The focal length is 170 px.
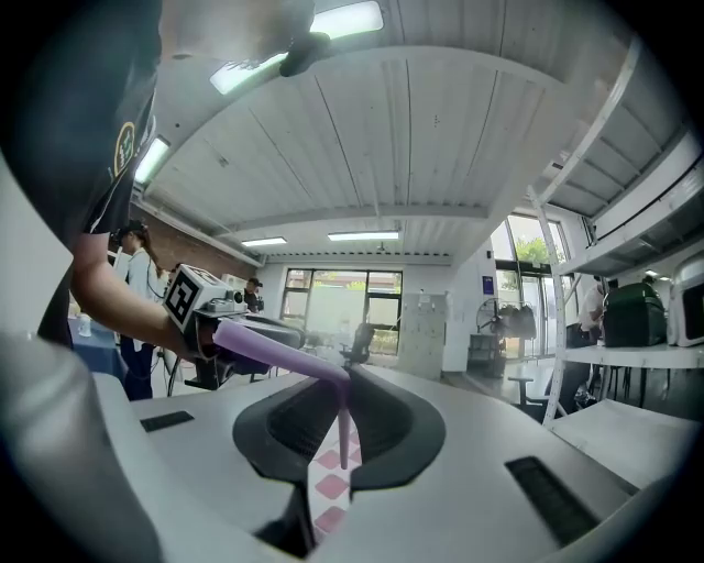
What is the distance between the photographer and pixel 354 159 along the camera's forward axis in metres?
1.691

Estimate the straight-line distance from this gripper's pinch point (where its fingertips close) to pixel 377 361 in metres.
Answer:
3.887

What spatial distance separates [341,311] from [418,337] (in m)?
1.988

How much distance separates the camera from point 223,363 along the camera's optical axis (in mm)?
186

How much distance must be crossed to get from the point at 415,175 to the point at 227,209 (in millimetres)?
3275

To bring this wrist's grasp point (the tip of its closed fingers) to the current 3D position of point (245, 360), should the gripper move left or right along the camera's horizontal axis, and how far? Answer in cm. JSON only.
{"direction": "left", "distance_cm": 15.7}

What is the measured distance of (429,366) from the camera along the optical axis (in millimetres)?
2918

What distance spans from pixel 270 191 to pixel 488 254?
5019mm

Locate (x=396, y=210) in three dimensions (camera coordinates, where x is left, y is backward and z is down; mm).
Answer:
(-667, -2317, -1028)

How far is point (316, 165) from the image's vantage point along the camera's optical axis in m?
1.788

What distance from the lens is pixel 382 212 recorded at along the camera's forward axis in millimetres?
2357

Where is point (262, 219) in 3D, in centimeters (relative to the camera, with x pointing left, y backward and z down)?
(173.0, -290.1, -117.4)

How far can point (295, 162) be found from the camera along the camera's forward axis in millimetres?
1732

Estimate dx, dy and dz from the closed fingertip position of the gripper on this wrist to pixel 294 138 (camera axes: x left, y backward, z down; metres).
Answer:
(0.606, -1.303, -1.574)

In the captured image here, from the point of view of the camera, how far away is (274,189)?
219.0 cm

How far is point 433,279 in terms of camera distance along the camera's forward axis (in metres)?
3.748

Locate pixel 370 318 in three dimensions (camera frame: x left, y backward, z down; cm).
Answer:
(-46.8, -410.5, 97.3)

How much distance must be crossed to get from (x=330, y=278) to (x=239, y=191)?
9.802 ft

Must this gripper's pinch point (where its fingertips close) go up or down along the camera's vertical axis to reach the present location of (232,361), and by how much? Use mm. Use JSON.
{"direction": "down", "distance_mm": 68}

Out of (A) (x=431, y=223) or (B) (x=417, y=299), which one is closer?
(A) (x=431, y=223)

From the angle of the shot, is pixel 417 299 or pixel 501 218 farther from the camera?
pixel 417 299

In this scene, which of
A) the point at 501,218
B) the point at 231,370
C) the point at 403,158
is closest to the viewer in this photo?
the point at 231,370

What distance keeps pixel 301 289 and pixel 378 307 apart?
220.1 centimetres

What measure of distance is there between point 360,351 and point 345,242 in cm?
236.9

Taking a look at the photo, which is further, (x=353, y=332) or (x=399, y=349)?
(x=353, y=332)

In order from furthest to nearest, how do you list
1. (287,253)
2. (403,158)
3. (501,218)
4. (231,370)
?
(287,253)
(501,218)
(403,158)
(231,370)

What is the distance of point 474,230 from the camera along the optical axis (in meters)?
2.446
